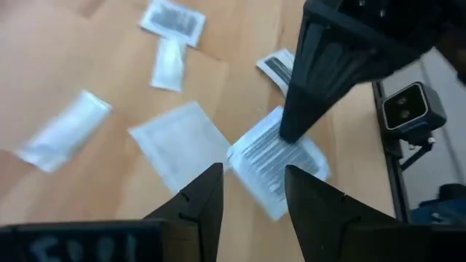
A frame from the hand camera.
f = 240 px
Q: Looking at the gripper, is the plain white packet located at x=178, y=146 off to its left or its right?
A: Left
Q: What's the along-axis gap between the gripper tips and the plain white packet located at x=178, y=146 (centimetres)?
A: Approximately 6.7cm
